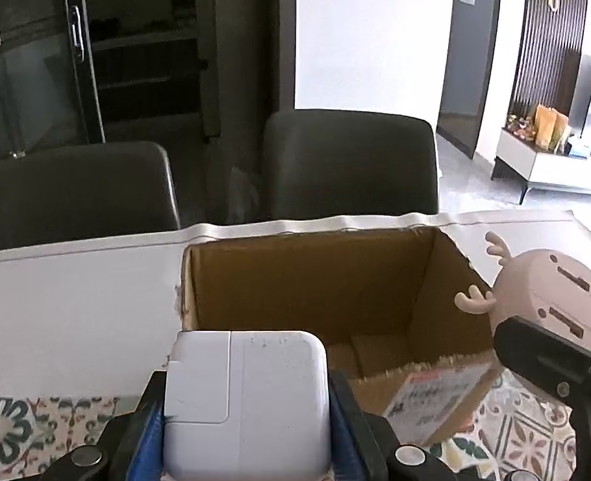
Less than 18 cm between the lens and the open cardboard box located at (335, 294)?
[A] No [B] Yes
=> A
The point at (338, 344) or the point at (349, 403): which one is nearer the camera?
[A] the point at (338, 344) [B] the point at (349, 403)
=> B
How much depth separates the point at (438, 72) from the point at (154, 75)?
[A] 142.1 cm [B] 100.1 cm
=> A
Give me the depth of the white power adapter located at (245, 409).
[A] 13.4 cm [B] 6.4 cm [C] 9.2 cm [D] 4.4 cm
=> C
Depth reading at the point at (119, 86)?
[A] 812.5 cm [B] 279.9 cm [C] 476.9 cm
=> B
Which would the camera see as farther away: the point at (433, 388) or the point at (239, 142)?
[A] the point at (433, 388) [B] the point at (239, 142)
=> B
